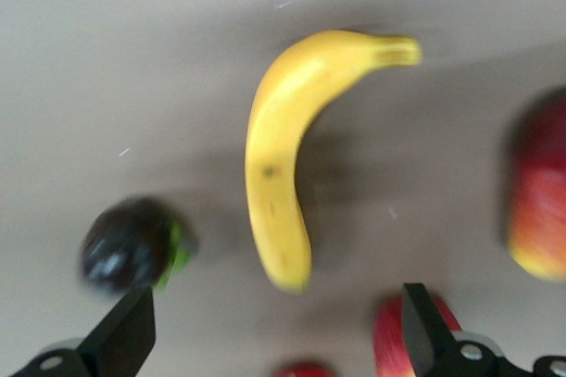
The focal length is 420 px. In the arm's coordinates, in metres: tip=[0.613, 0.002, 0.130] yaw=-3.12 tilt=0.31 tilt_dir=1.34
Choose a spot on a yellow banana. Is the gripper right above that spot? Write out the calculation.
Yellow banana: pixel (284, 164)
Spot straight below the gripper: (307, 152)
Offset right in the picture ≈ -0.011 m
Offset up in the picture ≈ 0.008 m (measured parallel to the ground, though from here the point appears below the landing spot)
Picture right, in the arm's axes = (cos(yaw), sin(yaw)) = (cos(-3.12), sin(-3.12)) = (-1.000, -0.022)
Picture up, in the arm's axes = (-sin(yaw), cos(yaw)) = (0.022, -1.000)
Move = offset right × picture right + offset up × picture up = -0.011 × (-1.000, -0.022) + 0.008 × (0.022, -1.000) = (0.011, -0.008) m
New position = tip + move = (0.613, 0.002) + (0.011, -0.008) = (0.624, -0.006) m
Distance to move = √(0.011² + (-0.008)²) = 0.014 m
Lined up (within 0.02 m)? 0.014 < 0.02, so yes
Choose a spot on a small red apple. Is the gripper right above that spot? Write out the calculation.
Small red apple: pixel (390, 348)
Spot straight below the gripper: (307, 152)
Offset right in the picture ≈ 0.058 m
Offset up in the picture ≈ -0.121 m
Picture right, in the arm's axes = (cos(yaw), sin(yaw)) = (cos(-3.12), sin(-3.12)) = (-1.000, -0.022)
Picture up, in the arm's axes = (-sin(yaw), cos(yaw)) = (0.022, -1.000)
Move = offset right × picture right + offset up × picture up = 0.058 × (-1.000, -0.022) + (-0.121) × (0.022, -1.000) = (-0.061, 0.120) m
New position = tip + move = (0.613, 0.002) + (-0.061, 0.120) = (0.552, 0.122) m
Distance to move = √((-0.061)² + 0.120²) = 0.135 m
Lined up (within 0.02 m)? 0.135 ≥ 0.02, so no
